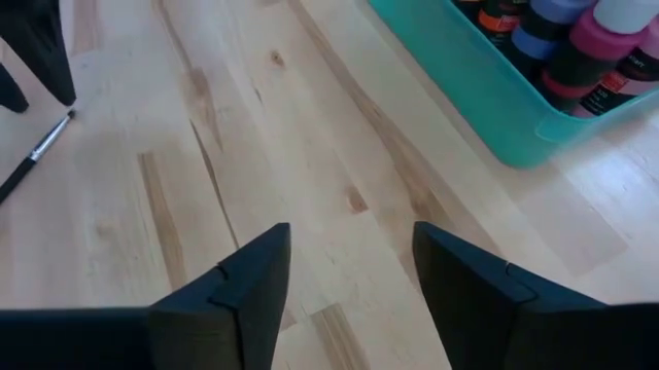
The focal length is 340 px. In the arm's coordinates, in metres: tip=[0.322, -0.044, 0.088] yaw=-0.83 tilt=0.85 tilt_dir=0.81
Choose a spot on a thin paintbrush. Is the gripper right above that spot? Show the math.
Thin paintbrush: pixel (22, 171)
Where the gripper would land: (358, 292)
Gap right in the image ≈ -0.235 m
Gap up in the image ≈ 0.081 m
Image right, in the arm's axes = (cos(yaw), sin(yaw)) = (cos(-0.83), sin(-0.83)) = (0.675, -0.738)
Image up, in the arm's axes = (-sin(yaw), cos(yaw)) = (0.738, 0.675)
Move = gap right × image right + gap up × image up = -0.235 × (0.675, -0.738) + 0.081 × (0.738, 0.675) = (-0.099, 0.228) m
New position = tip + move = (0.322, -0.044) + (-0.099, 0.228) = (0.223, 0.184) m
Distance to move = √((-0.099)² + 0.228²) = 0.249 m
Lined up (within 0.02 m)? 0.249 ≥ 0.02, so no
